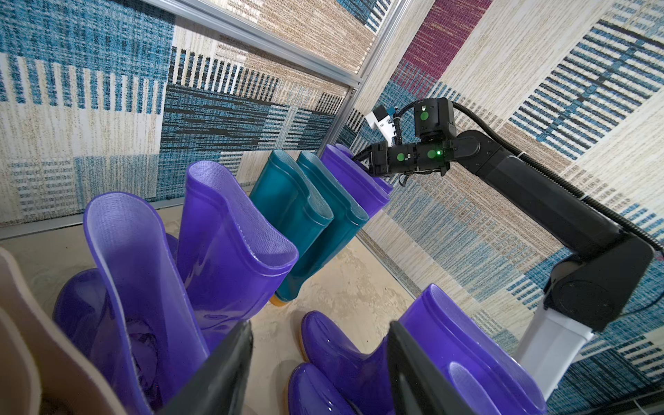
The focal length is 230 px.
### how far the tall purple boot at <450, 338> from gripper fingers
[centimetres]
28.4 centimetres

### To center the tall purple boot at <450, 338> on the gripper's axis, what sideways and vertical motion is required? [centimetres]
right 16.6 centimetres; down 19.2 centimetres

